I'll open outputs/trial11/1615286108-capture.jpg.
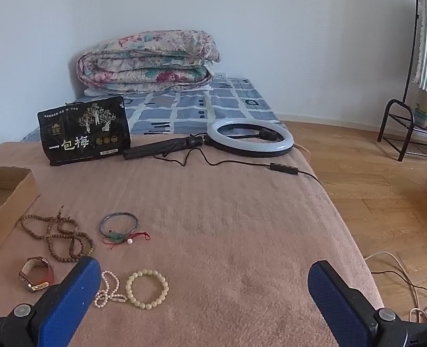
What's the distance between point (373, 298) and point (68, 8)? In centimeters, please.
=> roughly 160.5 cm
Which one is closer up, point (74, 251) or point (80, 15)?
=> point (74, 251)
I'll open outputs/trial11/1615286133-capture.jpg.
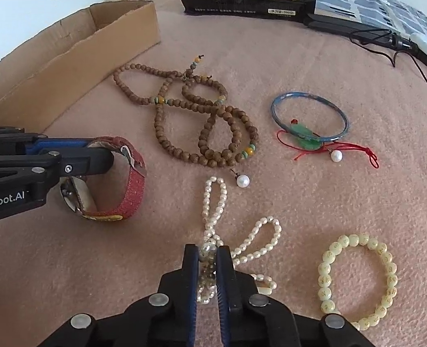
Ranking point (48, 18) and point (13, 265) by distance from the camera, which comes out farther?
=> point (48, 18)
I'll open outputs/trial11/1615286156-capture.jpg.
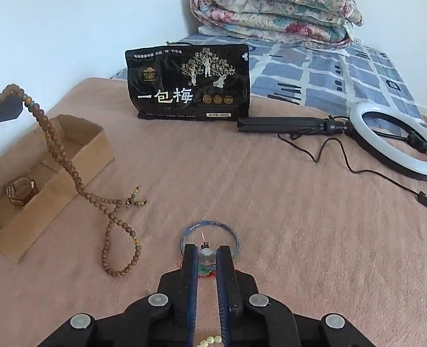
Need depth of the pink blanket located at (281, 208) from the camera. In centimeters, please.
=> roughly 32.7 cm
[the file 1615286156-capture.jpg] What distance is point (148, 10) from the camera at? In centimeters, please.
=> roughly 80.8 cm
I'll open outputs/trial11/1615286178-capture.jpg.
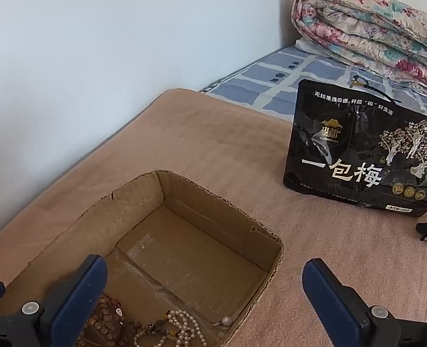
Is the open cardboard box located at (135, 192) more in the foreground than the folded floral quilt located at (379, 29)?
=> yep
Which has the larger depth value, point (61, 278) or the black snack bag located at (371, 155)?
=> the black snack bag located at (371, 155)
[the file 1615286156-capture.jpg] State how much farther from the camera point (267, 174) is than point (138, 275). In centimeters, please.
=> roughly 11.4 cm
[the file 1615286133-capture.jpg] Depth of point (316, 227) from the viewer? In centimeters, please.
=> roughly 14.4 cm
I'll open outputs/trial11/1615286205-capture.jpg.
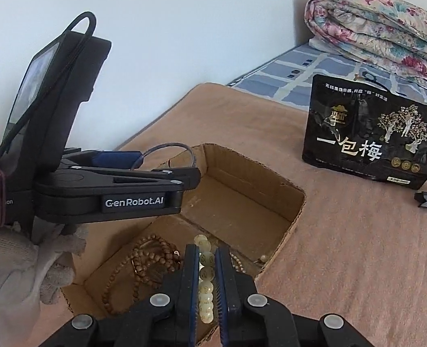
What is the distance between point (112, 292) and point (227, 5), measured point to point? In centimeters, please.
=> roughly 66.5 cm
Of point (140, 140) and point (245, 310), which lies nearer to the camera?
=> point (245, 310)
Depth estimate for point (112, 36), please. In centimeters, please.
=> roughly 36.0 cm
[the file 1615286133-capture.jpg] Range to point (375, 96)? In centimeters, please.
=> roughly 22.4 cm
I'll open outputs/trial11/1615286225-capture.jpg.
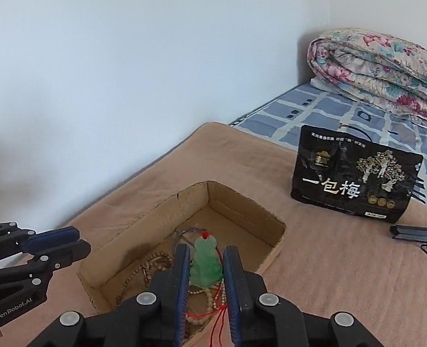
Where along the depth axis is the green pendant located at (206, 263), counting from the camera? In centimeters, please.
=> roughly 11.6 cm
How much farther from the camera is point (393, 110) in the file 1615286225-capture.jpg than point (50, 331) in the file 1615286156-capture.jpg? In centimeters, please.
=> 64.6 cm
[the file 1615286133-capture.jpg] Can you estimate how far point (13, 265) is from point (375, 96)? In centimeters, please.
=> roughly 37.4 cm
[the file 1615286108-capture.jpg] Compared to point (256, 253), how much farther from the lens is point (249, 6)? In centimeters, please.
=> roughly 102.2 cm
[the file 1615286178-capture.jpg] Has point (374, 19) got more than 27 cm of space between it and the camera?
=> yep
